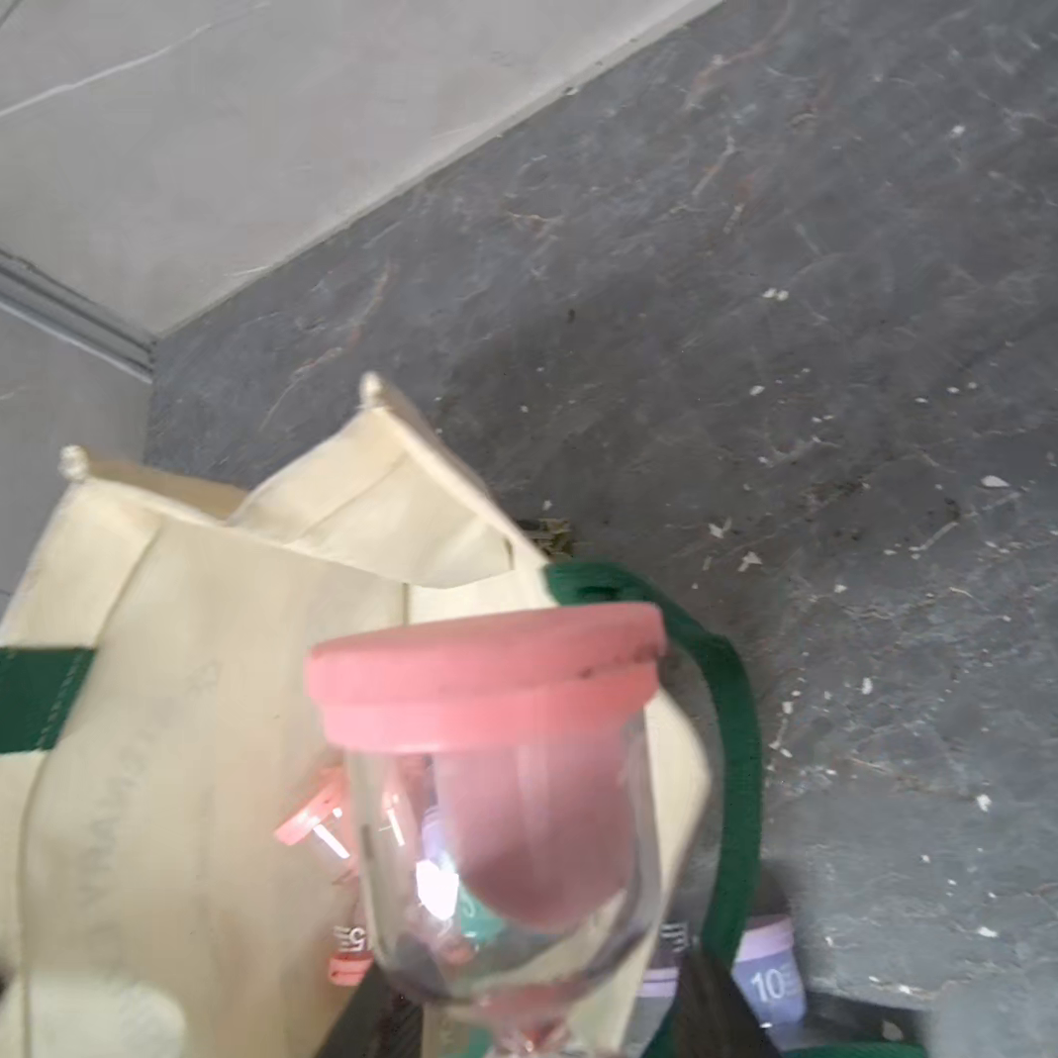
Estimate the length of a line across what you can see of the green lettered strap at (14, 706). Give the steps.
True size: about 3.5 cm
Edge pixels: (14, 751), (16, 648)
Size in pixels = sqrt((16 - 14)^2 + (751 - 648)^2) = 103 px
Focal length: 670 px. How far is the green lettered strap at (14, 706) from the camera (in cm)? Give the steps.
Distance from the camera = focal length * true size / size in pixels = 670 * 3.5 / 103 = 22.8 cm
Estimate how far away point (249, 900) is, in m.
0.304
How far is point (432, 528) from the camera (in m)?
0.229
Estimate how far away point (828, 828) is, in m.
0.306
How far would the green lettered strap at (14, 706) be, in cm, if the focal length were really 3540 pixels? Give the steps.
Distance from the camera = focal length * true size / size in pixels = 3540 * 3.5 / 103 = 120.3 cm
